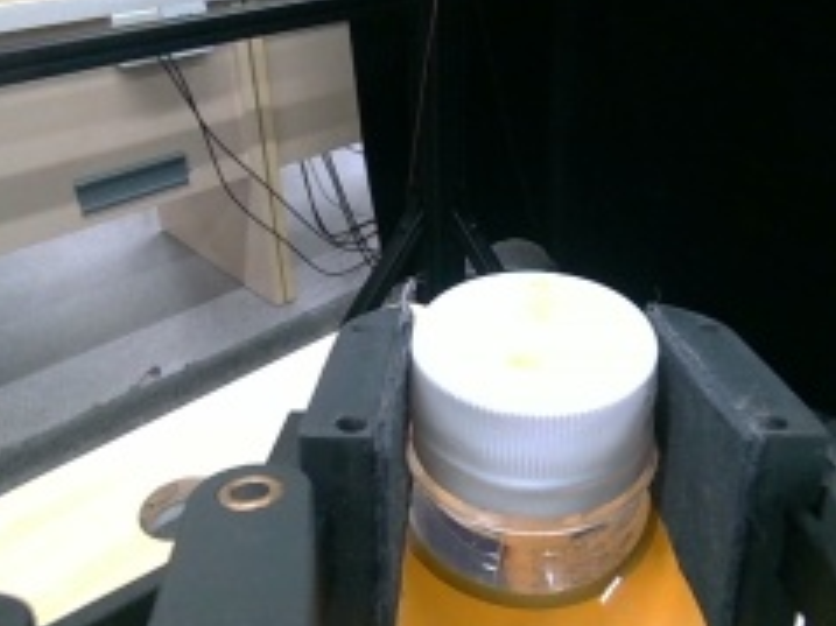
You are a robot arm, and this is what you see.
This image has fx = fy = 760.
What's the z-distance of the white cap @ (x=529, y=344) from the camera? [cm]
Roughly 9.3cm.
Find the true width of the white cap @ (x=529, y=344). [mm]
About 28mm.
